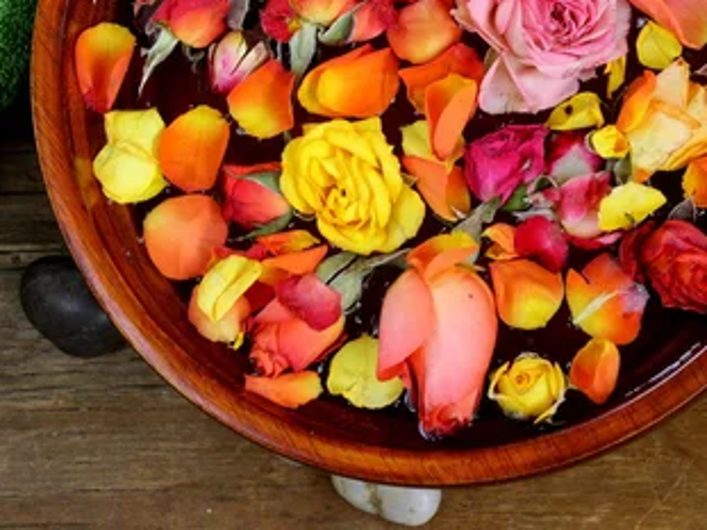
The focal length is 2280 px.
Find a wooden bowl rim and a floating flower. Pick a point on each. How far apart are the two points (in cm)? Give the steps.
Wooden bowl rim: at (660, 392), depth ≈ 76.0 cm
Floating flower: at (439, 333), depth ≈ 75.8 cm
Gap in the image plane ≈ 7.6 cm
Depth gap = 76.0 - 75.8 = 0.2 cm
Straight-line distance = √(gap in the image plane² + depth gap²) = √(7.6² + 0.2²) = 7.6 cm
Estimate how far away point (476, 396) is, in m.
0.77
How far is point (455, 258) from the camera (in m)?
0.76
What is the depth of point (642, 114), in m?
0.76
